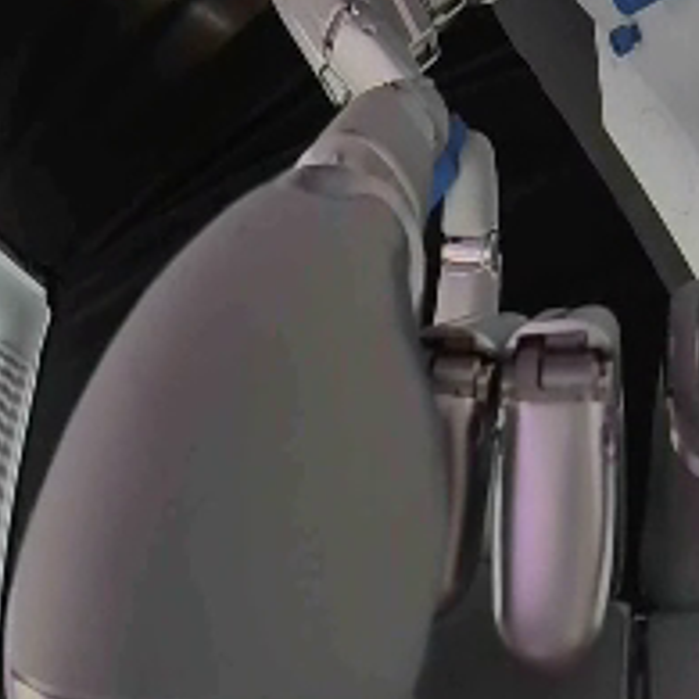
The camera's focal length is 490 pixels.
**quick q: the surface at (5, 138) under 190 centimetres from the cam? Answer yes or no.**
Yes.

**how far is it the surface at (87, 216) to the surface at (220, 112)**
50.2 centimetres.

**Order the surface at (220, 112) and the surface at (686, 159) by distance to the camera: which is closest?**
The surface at (686, 159).

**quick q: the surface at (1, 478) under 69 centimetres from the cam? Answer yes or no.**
No.

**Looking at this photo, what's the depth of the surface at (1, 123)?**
96.9 centimetres.

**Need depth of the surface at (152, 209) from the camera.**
134.9 centimetres.

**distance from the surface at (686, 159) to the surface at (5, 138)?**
136.4 centimetres.

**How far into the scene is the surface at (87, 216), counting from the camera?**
130.2 centimetres.

